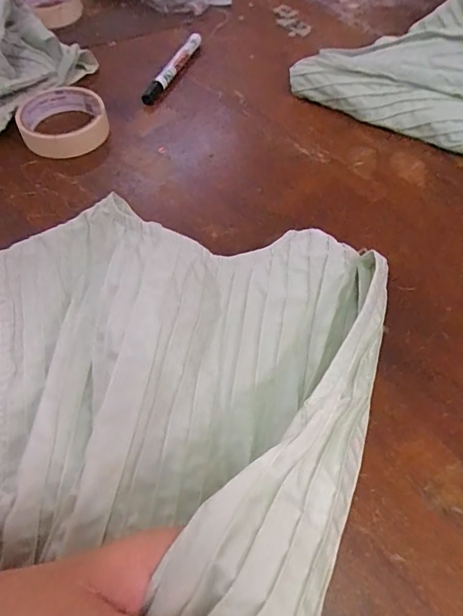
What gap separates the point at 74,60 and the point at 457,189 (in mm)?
461

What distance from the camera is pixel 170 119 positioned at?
49.3 centimetres

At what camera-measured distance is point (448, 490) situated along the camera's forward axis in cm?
28.1

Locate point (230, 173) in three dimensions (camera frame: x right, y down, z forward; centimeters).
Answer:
(-0.1, -13.8, 45.1)

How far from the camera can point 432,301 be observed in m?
0.358

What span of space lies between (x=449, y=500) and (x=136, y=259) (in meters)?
0.259

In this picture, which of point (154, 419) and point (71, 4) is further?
point (71, 4)

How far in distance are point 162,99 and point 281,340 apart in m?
0.342

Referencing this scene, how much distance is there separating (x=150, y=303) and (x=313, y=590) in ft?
0.614

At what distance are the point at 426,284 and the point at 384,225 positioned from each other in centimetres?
7.1

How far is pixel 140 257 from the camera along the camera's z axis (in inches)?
12.32

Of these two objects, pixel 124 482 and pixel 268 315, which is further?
pixel 268 315

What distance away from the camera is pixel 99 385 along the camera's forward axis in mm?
281

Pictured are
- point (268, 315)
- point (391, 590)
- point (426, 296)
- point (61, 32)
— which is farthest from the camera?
point (61, 32)

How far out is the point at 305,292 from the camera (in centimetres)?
33.7

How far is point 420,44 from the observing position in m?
0.483

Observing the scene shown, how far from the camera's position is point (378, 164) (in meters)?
0.446

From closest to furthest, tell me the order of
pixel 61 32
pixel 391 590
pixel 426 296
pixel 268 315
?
pixel 391 590, pixel 268 315, pixel 426 296, pixel 61 32

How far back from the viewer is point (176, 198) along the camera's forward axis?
16.84 inches

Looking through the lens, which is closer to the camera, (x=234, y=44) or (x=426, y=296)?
(x=426, y=296)

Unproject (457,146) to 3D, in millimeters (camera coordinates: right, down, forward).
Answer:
(230, -164, 448)

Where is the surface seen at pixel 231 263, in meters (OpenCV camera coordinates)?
(0.000, -0.035, 0.345)

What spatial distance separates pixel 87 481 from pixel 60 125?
409 millimetres
